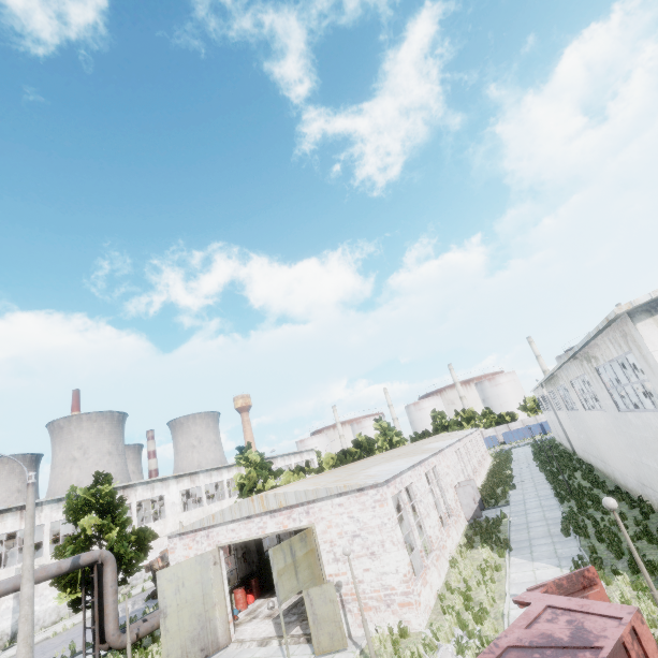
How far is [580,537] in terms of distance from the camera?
1595cm

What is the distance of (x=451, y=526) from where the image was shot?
20.1 metres

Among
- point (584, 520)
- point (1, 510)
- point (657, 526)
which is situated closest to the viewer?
point (657, 526)

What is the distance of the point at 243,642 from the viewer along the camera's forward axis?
49.3ft

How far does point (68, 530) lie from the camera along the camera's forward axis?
46877mm

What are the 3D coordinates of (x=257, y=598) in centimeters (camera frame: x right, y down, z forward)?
(-427, 1608, 2026)

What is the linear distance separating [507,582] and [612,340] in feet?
33.4

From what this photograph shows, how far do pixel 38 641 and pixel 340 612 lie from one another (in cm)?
2704

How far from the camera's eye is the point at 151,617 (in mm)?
18664

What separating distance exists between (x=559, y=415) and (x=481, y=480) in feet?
34.8

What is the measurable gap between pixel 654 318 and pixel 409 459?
14149 millimetres

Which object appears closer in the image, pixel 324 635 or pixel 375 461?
pixel 324 635

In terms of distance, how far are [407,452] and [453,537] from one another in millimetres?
7828

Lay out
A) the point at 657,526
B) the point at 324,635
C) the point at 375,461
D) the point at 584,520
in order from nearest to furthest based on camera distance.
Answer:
the point at 324,635, the point at 657,526, the point at 584,520, the point at 375,461

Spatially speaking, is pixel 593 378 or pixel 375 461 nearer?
pixel 593 378

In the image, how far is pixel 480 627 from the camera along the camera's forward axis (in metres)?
11.3

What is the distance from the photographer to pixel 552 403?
3697cm

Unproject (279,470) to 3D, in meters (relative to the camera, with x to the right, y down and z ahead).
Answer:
(-4.69, 13.57, 32.51)

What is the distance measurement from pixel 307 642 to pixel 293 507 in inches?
192

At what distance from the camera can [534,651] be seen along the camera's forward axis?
4.73 metres

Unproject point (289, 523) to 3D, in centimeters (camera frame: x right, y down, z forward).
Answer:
(-177, 870, 1521)

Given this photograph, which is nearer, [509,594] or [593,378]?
[509,594]

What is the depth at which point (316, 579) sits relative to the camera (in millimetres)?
13664
